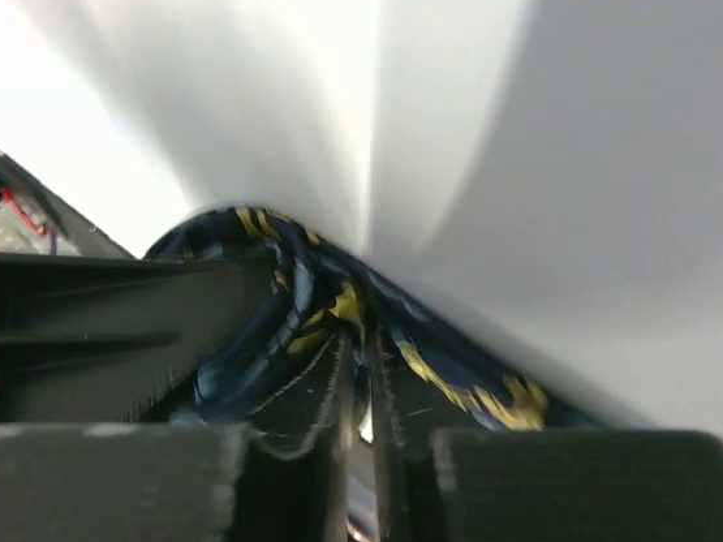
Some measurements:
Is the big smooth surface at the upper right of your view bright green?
No, that surface is white, with grey shading across it.
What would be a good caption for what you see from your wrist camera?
Dark gripper jaws close in on bunched, patterned fabric beside a smooth white surface.
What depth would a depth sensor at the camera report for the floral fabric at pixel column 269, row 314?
Approx. 0.147 meters
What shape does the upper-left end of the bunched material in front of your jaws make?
A rounded, curved loop
